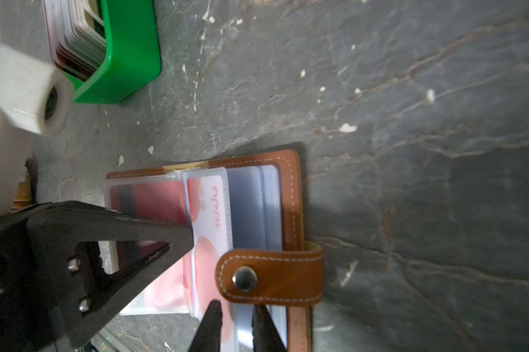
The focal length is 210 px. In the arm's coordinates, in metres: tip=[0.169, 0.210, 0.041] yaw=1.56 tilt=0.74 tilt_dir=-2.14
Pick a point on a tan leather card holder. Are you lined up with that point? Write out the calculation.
Tan leather card holder: pixel (291, 196)
Going straight down, the gripper lands at: (269, 280)
Offset right in the picture ≈ 0.015 m
Offset up in the picture ≈ 0.047 m
Picture right, in the arm's axes = (cos(yaw), sin(yaw)) = (cos(1.56), sin(1.56)) = (0.011, 1.000)
Picture up, in the arm's axes = (-sin(yaw), cos(yaw)) = (-1.000, 0.011)
Move = offset right · picture right + offset up · picture up = 0.015 · (0.011, 1.000) + 0.047 · (-1.000, 0.011) = (-0.047, 0.016) m
Target = tip + move = (0.169, 0.210) + (-0.047, 0.016) = (0.122, 0.226) m
Distance to move = √((-0.047)² + 0.016²) = 0.050 m
Lined up (within 0.02 m)? 0.050 ≥ 0.02, so no
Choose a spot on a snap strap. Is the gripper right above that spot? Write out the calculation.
Snap strap: pixel (271, 278)
Going straight down, the gripper lands at: (269, 280)
Offset right in the picture ≈ 0.017 m
Offset up in the picture ≈ 0.019 m
Picture right, in the arm's axes = (cos(yaw), sin(yaw)) = (cos(1.56), sin(1.56)) = (0.011, 1.000)
Picture up, in the arm's axes = (-sin(yaw), cos(yaw)) = (-1.000, 0.011)
Move = offset right · picture right + offset up · picture up = 0.017 · (0.011, 1.000) + 0.019 · (-1.000, 0.011) = (-0.019, 0.017) m
Target = tip + move = (0.169, 0.210) + (-0.019, 0.017) = (0.150, 0.227) m
Distance to move = √((-0.019)² + 0.017²) = 0.025 m
Lined up (within 0.02 m)? 0.025 ≥ 0.02, so no
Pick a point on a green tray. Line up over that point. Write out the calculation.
Green tray: pixel (130, 59)
Going straight down, the gripper lands at: (269, 280)
Offset right in the picture ≈ -0.081 m
Offset up in the picture ≈ 0.123 m
Picture right, in the arm's axes = (cos(yaw), sin(yaw)) = (cos(1.56), sin(1.56)) = (0.011, 1.000)
Picture up, in the arm's axes = (-sin(yaw), cos(yaw)) = (-1.000, 0.011)
Move = offset right · picture right + offset up · picture up = -0.081 · (0.011, 1.000) + 0.123 · (-1.000, 0.011) = (-0.124, -0.080) m
Target = tip + move = (0.169, 0.210) + (-0.124, -0.080) = (0.045, 0.130) m
Distance to move = √((-0.124)² + (-0.080)²) = 0.148 m
Already lined up (within 0.02 m)? 0.148 ≥ 0.02, so no
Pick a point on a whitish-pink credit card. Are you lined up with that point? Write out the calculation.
Whitish-pink credit card: pixel (212, 210)
Going straight down, the gripper lands at: (269, 280)
Offset right in the picture ≈ -0.028 m
Offset up in the picture ≈ 0.038 m
Picture right, in the arm's axes = (cos(yaw), sin(yaw)) = (cos(1.56), sin(1.56)) = (0.011, 1.000)
Picture up, in the arm's axes = (-sin(yaw), cos(yaw)) = (-1.000, 0.011)
Move = offset right · picture right + offset up · picture up = -0.028 · (0.011, 1.000) + 0.038 · (-1.000, 0.011) = (-0.038, -0.028) m
Target = tip + move = (0.169, 0.210) + (-0.038, -0.028) = (0.131, 0.182) m
Distance to move = √((-0.038)² + (-0.028)²) = 0.047 m
Lined up (within 0.02 m)? 0.047 ≥ 0.02, so no
